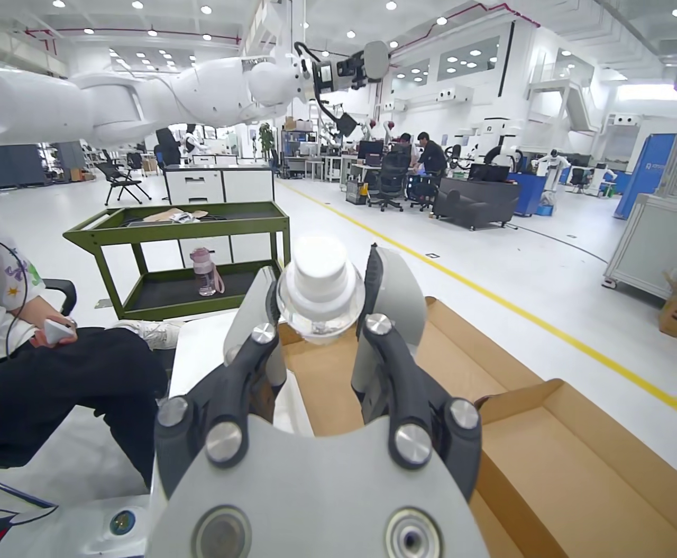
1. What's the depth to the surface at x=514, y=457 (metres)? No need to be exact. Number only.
0.3
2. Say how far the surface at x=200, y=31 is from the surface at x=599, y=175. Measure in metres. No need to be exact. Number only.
8.9
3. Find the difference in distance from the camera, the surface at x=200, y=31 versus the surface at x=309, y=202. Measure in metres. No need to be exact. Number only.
1.0
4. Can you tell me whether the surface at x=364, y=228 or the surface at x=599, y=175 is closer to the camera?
surface at x=364, y=228
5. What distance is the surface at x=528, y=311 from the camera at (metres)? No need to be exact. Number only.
1.7
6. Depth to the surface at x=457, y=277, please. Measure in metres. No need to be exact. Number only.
2.1
